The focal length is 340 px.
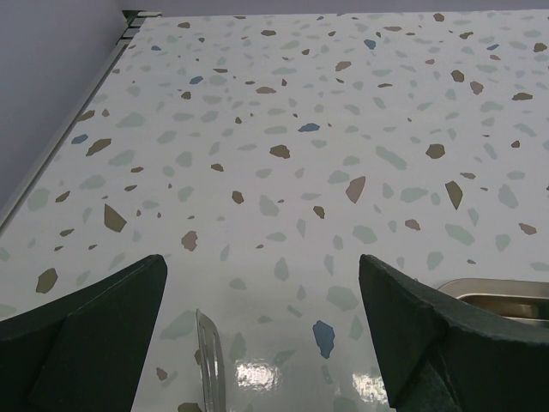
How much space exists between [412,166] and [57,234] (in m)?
0.28

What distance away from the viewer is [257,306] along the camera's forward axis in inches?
8.41

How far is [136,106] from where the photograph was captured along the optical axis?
1.118ft

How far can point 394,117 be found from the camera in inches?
12.00

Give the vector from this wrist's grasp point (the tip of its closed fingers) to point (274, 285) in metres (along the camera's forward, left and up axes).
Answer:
(0.073, -0.005, -0.026)

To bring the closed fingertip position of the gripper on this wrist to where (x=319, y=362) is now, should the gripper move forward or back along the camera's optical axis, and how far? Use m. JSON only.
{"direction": "forward", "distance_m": 0.044}

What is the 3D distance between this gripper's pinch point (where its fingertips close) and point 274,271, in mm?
81

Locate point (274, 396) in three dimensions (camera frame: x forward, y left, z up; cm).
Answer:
(18.4, 0.3, -10.4)

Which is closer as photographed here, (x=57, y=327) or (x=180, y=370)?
(x=57, y=327)

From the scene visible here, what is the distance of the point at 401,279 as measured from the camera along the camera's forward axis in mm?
112

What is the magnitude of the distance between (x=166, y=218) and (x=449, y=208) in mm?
213

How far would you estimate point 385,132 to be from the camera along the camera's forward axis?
0.29m

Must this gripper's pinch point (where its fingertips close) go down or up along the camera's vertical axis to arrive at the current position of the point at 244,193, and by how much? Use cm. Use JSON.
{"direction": "up", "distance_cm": 3.7}

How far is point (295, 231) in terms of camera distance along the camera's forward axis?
24.3 centimetres

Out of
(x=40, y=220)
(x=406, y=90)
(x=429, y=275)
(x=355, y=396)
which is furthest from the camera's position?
(x=406, y=90)

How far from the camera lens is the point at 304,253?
232mm

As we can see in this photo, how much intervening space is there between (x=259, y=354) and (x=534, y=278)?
0.591 feet

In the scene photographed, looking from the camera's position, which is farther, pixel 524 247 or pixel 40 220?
pixel 40 220

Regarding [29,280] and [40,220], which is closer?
[29,280]

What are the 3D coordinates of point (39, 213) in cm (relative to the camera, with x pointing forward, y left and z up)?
(27.0, 19.6, -0.4)

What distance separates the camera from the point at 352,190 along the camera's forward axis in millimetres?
261

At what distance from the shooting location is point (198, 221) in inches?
10.01

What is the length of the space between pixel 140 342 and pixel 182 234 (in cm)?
13.3

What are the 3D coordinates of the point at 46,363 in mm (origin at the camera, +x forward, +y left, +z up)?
(72, 51, -34)

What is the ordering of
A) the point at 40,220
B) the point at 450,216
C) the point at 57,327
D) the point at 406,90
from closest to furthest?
the point at 57,327 → the point at 450,216 → the point at 40,220 → the point at 406,90

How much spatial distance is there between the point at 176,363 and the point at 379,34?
39.2cm

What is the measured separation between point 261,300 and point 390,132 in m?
0.18
